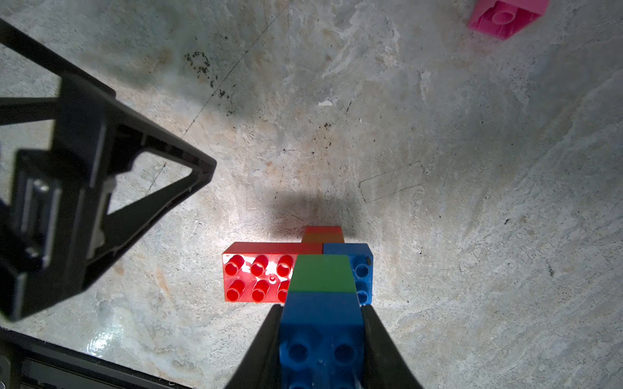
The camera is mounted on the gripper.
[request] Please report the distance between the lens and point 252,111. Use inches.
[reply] 7.1 in.
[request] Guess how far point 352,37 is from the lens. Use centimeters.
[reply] 17.3 cm.
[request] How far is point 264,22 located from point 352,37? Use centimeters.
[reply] 7.0 cm.
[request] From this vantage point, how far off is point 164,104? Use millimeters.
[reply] 180 mm.
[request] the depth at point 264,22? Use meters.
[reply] 0.171 m.
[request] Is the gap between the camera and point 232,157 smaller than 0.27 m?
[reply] Yes.
